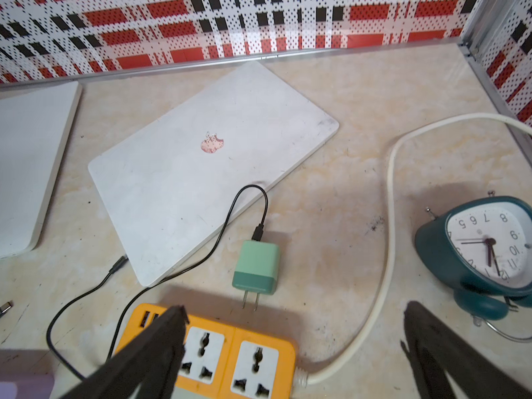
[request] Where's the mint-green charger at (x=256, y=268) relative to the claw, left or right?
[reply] left
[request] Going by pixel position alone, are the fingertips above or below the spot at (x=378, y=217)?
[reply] Below
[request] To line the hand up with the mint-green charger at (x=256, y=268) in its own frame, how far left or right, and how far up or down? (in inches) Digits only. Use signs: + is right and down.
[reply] [-1.4, 2.9]
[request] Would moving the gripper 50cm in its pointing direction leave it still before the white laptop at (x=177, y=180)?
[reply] No
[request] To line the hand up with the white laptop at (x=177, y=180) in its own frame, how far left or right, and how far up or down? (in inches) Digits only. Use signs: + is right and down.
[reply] [-6.0, 1.0]
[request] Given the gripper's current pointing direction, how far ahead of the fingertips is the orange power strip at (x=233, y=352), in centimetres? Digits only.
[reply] 5.3
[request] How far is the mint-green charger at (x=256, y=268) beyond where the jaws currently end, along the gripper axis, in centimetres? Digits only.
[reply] 11.0
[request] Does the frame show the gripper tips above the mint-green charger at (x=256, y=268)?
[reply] No
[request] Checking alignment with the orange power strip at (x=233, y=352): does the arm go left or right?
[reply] left
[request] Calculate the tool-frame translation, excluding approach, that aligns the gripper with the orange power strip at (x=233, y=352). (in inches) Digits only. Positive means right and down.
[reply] [-2.0, 4.3]
